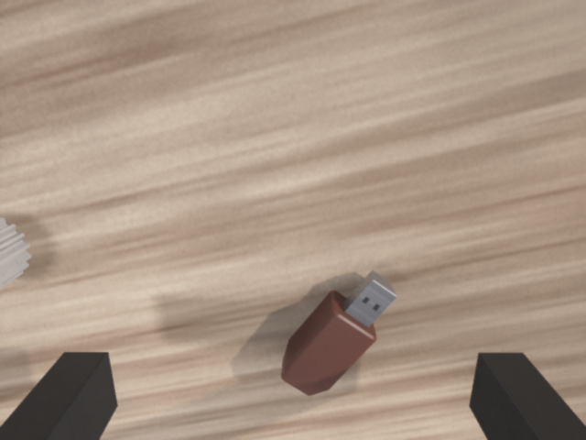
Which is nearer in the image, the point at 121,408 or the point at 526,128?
the point at 526,128

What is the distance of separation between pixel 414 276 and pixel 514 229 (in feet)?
0.094

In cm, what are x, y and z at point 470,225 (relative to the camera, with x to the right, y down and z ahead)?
(4.7, 0.1, 10.6)

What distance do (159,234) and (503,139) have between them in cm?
9.3

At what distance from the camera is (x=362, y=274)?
112 millimetres

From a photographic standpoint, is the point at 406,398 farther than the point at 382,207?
Yes

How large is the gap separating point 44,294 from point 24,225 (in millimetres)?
22

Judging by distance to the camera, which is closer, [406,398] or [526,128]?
[526,128]

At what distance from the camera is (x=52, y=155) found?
0.342 feet

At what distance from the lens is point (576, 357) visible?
0.390 feet

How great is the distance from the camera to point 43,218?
110 mm

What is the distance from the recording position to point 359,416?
5.09 inches

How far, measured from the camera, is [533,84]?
3.71 inches

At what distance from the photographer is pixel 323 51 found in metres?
0.094

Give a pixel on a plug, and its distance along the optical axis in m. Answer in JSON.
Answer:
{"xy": [335, 335], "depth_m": 0.104}

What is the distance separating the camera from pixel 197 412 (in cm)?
13.1

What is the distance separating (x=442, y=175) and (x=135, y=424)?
0.411ft

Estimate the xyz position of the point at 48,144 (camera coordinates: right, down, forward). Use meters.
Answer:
(-0.063, -0.020, 0.103)
